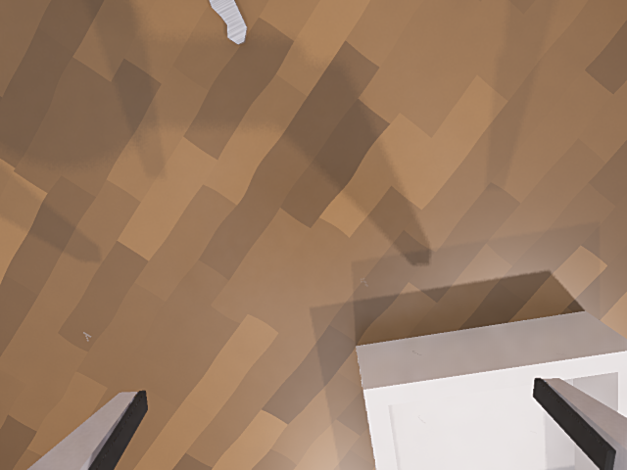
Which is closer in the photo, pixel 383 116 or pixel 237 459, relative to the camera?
pixel 383 116

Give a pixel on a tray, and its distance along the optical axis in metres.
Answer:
(487, 415), 0.156 metres

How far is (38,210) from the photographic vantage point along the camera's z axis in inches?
5.54

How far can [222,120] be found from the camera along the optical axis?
133 mm

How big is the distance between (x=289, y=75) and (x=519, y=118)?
74 mm

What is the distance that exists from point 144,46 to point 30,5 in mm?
35

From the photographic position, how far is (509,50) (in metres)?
0.128

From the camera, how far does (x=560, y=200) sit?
139mm

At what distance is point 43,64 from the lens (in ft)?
0.424

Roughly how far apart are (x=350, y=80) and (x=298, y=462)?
145mm

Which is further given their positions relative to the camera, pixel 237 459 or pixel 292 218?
pixel 237 459

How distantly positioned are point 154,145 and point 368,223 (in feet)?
0.246

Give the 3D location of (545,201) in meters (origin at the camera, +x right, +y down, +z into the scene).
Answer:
(0.077, -0.011, 0.139)

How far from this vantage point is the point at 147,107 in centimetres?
13.2

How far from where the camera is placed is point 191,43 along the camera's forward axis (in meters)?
0.127

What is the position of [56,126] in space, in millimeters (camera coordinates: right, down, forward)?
(-83, -35, 134)

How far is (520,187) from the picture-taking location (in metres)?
0.138

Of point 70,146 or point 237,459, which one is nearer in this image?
point 70,146
